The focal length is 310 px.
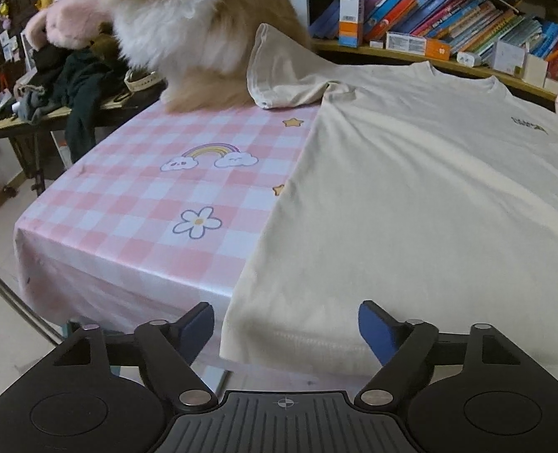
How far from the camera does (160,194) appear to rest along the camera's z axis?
10.60 inches

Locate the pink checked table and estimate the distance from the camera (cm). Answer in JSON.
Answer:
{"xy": [140, 211], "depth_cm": 25.2}

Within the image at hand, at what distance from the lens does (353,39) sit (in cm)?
54.9

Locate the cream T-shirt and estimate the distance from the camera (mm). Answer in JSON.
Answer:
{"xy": [431, 203], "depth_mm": 235}

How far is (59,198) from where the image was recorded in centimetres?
28.2

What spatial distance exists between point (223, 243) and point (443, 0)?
27.22 inches

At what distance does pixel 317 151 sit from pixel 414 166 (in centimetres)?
9.6

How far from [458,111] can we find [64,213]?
1.718 ft

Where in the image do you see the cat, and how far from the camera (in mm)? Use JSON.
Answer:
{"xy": [190, 25], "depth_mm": 330}

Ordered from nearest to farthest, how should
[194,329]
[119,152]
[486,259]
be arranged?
[194,329], [486,259], [119,152]

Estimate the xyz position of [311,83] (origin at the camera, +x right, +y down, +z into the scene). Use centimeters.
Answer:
(5.0, -22.6, 45.3)

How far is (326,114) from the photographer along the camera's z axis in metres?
0.357

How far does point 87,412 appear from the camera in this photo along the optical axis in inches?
1.86

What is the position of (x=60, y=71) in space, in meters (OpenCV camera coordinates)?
(-0.491, -0.347, 0.503)

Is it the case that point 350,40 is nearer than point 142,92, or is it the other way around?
point 142,92

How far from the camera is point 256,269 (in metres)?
0.191

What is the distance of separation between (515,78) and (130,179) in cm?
78.0

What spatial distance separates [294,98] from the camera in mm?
385

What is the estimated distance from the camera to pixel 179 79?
1.347 ft

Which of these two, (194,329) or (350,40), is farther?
(350,40)
